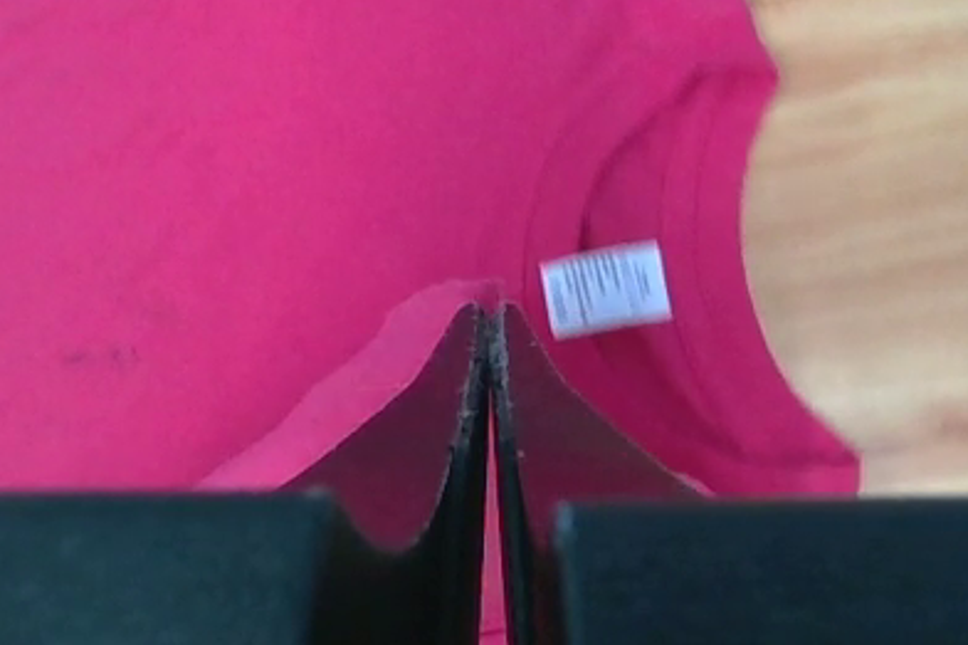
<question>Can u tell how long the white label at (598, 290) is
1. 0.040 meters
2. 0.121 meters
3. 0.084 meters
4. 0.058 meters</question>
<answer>1</answer>
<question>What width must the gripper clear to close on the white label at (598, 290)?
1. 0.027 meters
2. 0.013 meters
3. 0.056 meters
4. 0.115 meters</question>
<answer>1</answer>
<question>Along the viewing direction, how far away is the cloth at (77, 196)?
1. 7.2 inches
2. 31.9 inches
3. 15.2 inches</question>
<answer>3</answer>
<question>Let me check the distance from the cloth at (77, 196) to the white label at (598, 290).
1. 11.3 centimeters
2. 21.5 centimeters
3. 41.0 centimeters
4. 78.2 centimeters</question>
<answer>2</answer>
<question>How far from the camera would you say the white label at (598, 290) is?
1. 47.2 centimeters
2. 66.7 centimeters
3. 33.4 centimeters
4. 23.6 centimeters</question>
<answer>3</answer>
